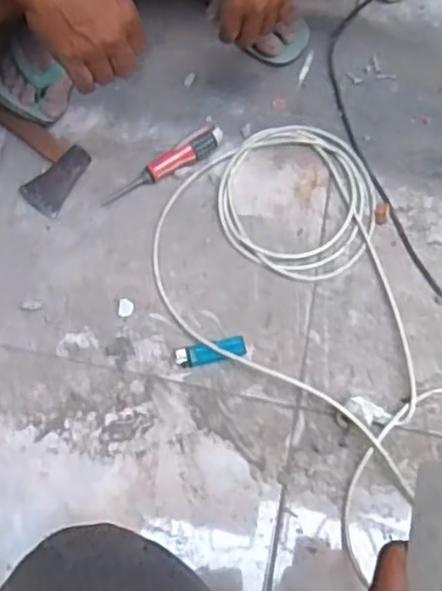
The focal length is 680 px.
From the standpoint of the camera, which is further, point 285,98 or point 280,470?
point 285,98

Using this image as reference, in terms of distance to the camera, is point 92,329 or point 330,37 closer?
point 92,329

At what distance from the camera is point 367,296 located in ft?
2.729

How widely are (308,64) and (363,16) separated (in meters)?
0.125

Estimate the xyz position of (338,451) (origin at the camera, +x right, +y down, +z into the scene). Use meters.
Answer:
(0.127, 0.169, 0.761)

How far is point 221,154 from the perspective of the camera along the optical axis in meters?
0.894

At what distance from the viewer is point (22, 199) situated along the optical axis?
870mm

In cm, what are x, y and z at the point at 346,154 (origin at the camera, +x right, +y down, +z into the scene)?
(16.5, -18.6, 90.4)

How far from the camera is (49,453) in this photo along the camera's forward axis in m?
0.752

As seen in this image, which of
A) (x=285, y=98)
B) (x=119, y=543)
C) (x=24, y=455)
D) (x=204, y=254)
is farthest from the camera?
(x=285, y=98)

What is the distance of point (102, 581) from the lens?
1.202 feet

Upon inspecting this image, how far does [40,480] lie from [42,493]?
0.048ft

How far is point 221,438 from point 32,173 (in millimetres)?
422

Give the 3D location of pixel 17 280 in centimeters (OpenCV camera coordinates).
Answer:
(-25.2, -1.8, 83.0)

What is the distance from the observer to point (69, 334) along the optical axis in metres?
0.804

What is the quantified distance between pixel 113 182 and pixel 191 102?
0.170 meters

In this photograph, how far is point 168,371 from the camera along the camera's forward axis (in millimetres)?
790

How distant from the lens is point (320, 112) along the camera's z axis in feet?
3.056

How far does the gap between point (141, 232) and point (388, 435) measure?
377 mm

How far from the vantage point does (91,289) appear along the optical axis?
0.826 metres

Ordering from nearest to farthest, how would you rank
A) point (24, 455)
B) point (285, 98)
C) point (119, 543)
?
point (119, 543) → point (24, 455) → point (285, 98)

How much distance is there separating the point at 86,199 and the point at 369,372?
1.341 feet

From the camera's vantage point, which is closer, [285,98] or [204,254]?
[204,254]
